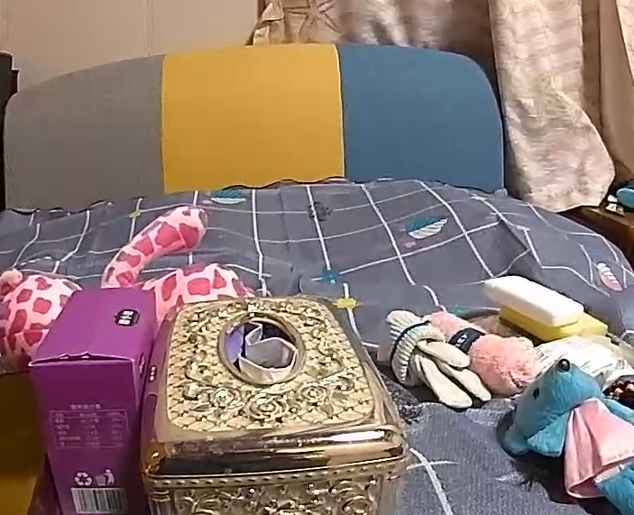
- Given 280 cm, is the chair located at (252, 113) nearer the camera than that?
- Yes
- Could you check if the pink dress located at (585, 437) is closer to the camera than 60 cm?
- Yes
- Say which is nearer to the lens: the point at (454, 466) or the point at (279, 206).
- The point at (454, 466) is closer to the camera.
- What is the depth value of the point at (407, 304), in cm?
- The point at (407, 304) sits about 62.8 cm away.
